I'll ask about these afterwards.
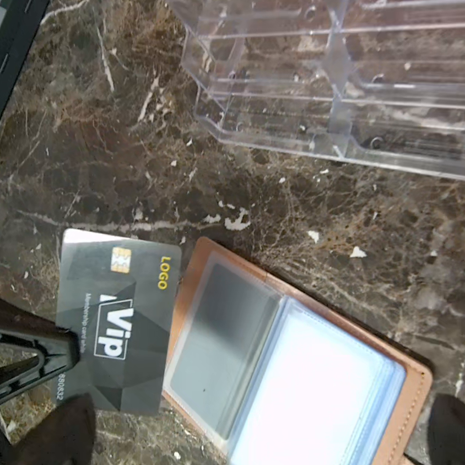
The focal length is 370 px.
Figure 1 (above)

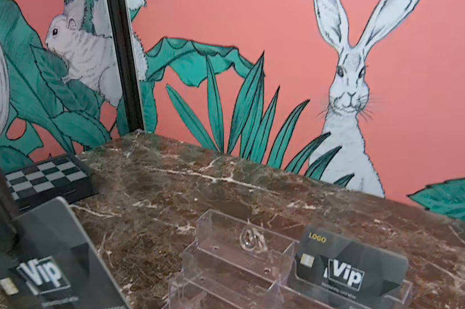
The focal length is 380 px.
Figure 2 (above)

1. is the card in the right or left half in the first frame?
left
